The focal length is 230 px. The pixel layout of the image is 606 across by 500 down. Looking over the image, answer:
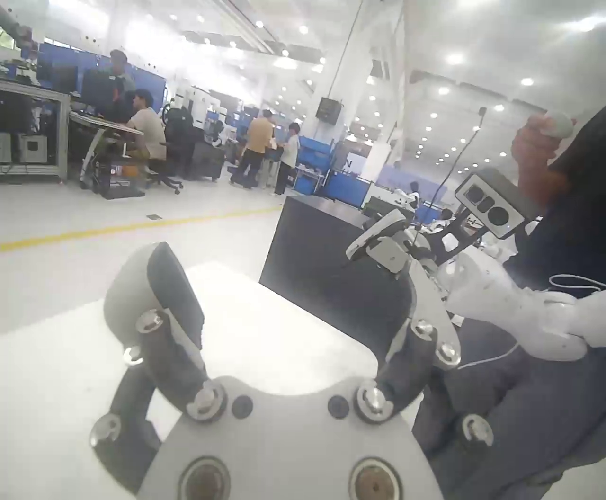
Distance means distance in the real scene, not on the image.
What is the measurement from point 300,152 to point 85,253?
16.461 feet

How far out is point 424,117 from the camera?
614.6 cm

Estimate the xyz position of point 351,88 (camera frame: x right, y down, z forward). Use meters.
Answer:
(1.369, -3.939, 5.309)

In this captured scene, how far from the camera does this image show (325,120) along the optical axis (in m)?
5.59

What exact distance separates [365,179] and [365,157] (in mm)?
952

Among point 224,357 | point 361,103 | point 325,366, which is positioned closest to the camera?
point 224,357

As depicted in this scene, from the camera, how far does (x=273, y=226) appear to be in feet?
11.56

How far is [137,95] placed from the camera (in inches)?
106.15

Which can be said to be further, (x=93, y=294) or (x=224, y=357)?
(x=93, y=294)

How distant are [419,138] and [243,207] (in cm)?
571.8

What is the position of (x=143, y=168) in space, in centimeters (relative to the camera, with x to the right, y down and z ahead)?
(-194.2, -107.2, 282.6)

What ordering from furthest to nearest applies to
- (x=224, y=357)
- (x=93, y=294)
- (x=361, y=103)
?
(x=361, y=103)
(x=93, y=294)
(x=224, y=357)

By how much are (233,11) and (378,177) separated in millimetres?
5407

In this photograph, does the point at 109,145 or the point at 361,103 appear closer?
the point at 109,145

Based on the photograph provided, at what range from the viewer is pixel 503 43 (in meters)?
3.49

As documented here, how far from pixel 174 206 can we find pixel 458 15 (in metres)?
5.77

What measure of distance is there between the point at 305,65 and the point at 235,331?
292.47 inches

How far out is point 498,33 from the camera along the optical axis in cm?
340.1

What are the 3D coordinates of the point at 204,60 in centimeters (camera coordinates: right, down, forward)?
(-225.8, -477.0, 539.2)

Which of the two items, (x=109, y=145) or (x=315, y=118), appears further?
(x=315, y=118)

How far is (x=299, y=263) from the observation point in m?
0.96

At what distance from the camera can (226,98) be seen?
5403mm

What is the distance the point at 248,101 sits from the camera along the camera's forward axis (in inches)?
238.23
